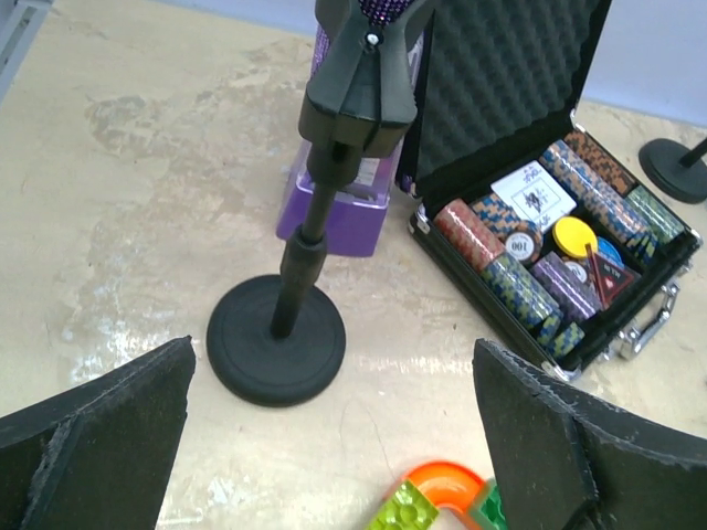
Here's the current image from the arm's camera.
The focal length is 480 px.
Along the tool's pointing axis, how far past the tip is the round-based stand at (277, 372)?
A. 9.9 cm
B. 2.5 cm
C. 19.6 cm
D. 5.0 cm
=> A.
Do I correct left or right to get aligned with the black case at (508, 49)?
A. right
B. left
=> A.
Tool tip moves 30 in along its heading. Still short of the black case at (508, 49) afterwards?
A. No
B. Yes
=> A.
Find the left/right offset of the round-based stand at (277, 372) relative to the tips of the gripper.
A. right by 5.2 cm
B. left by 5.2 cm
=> B.
